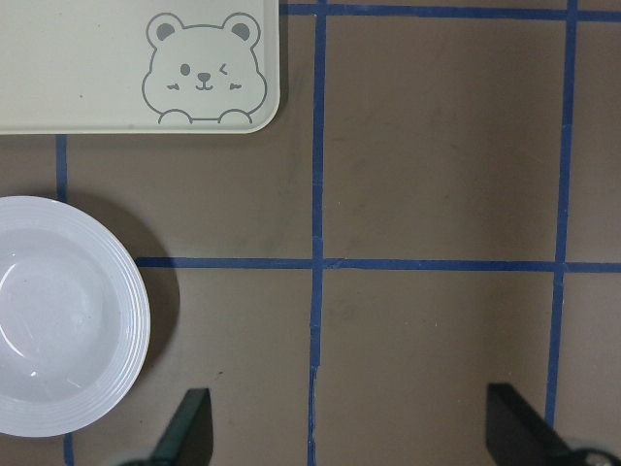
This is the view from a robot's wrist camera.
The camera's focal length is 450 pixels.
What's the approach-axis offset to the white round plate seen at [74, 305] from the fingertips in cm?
approximately 26.4 centimetres
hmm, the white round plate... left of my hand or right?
left
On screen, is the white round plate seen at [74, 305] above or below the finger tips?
above
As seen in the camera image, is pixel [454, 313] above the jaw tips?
yes
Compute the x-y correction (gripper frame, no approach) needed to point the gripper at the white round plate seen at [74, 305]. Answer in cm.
23.9 centimetres left, then 3.5 centimetres down
